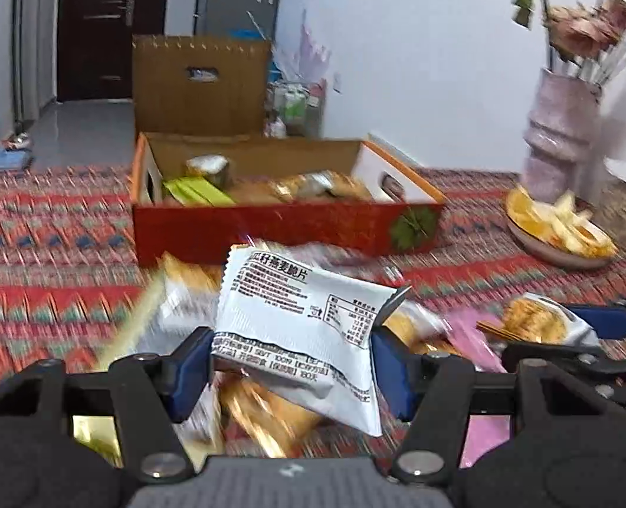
- Depth check: is the spot at pixel <513, 185> in front of the white packet seen at <297, 337> from the camera's point of view? Write 1 for yes and 0 for no.
- 0
- Depth check: is the spot at pixel <609, 6> in front of the spot at pixel <133, 184> from the camera's point of view? Write 1 for yes and 0 for no.
- 0
- Depth check: is the spot at pixel <445, 53> in front of the spot at pixel <360, 17> from the camera's point of view? Write 1 for yes and 0 for no.
- 1
